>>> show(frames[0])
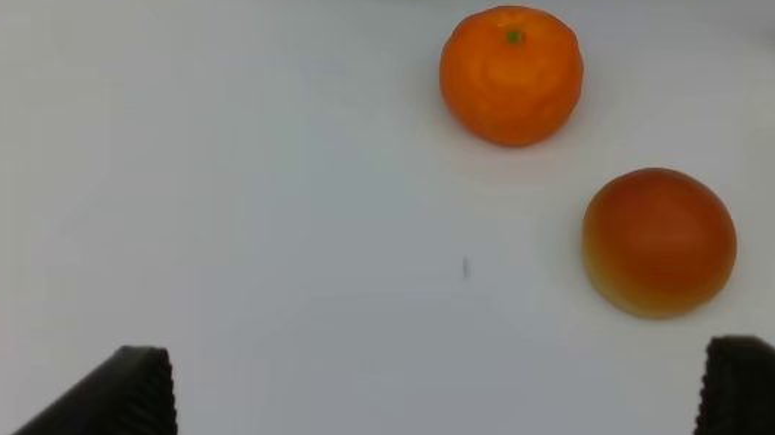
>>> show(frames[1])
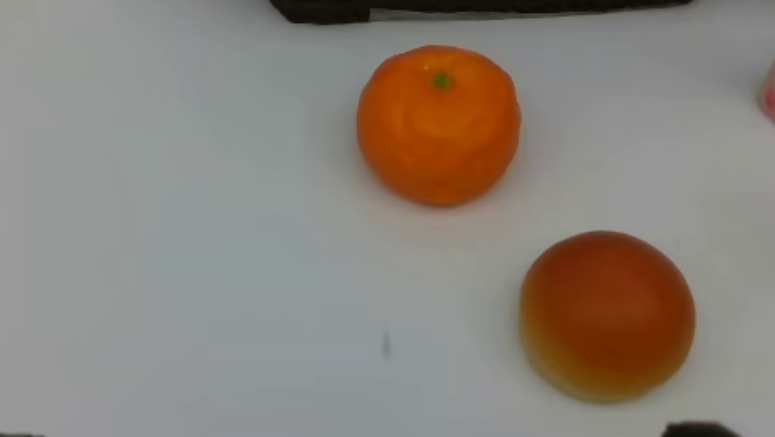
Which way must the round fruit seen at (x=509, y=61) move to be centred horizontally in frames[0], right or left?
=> left
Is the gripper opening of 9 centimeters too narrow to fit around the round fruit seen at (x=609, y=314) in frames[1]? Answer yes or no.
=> No.
